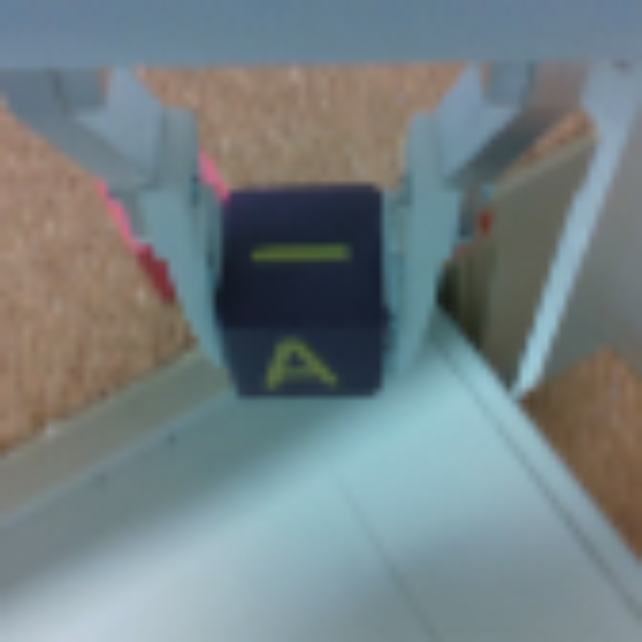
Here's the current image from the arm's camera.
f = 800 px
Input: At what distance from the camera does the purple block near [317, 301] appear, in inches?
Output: approx. 6.6 inches
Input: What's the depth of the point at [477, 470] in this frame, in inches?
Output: approx. 13.6 inches
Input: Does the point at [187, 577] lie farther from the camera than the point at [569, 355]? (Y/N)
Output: N
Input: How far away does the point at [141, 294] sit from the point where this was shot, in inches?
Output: approx. 11.4 inches
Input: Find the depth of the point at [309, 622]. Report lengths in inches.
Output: approx. 12.8 inches
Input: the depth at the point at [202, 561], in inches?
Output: approx. 13.4 inches
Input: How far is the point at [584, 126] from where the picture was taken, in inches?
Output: approx. 12.0 inches
